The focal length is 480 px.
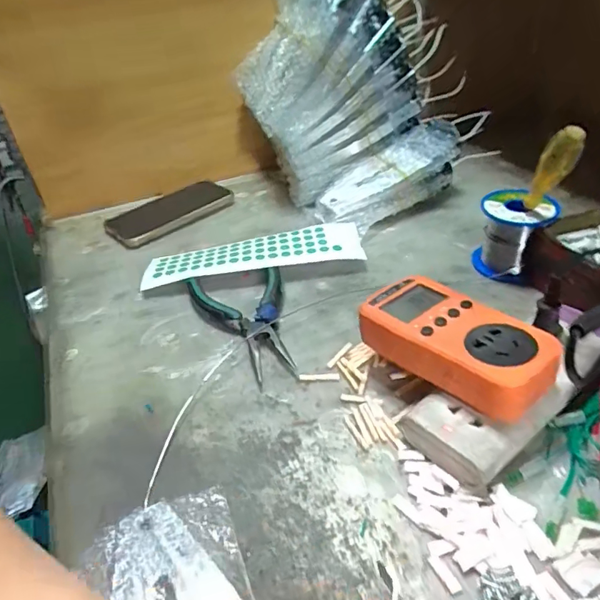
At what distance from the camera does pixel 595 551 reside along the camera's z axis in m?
0.260

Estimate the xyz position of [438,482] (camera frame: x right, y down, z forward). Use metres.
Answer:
(0.085, 0.112, 0.296)

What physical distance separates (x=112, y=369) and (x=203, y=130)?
1.320ft

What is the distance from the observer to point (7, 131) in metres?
0.584

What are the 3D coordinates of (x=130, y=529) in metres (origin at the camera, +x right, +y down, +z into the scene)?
(-0.095, 0.129, 0.271)

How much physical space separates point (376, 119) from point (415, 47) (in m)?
0.104

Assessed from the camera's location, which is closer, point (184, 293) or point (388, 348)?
point (388, 348)

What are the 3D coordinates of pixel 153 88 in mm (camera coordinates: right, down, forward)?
(-187, -270, 618)

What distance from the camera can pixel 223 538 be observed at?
0.270 metres

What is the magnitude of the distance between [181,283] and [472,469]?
31.2 cm

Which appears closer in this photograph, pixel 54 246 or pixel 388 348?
pixel 388 348

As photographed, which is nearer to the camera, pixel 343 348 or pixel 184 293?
pixel 343 348

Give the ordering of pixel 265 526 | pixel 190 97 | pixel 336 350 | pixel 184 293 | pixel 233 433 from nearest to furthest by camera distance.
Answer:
pixel 265 526 → pixel 233 433 → pixel 336 350 → pixel 184 293 → pixel 190 97

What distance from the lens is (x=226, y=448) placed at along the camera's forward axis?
1.084 feet

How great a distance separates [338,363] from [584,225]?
26.4 centimetres

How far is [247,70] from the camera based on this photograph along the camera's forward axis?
24.71 inches

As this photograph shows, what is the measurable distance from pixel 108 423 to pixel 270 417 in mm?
119

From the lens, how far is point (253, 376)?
378mm

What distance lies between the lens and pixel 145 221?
0.573 meters

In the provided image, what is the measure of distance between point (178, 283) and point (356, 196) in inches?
8.53

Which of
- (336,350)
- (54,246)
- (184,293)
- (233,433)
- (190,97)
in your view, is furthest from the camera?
(190,97)

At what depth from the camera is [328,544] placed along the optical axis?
274 mm

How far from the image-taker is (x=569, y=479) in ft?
0.964
